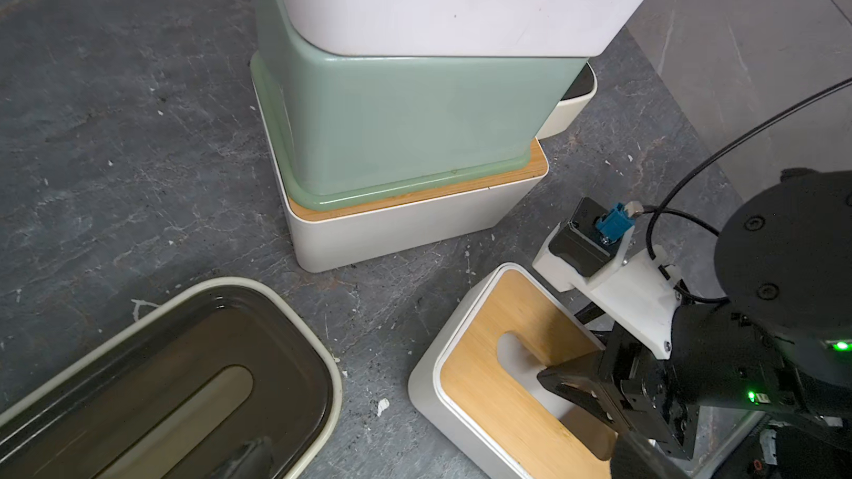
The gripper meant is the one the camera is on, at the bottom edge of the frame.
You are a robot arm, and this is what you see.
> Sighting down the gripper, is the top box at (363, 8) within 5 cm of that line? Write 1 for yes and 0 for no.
0
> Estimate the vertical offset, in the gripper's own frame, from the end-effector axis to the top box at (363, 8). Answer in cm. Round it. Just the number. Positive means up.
11
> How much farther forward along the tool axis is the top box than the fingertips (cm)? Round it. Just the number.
10
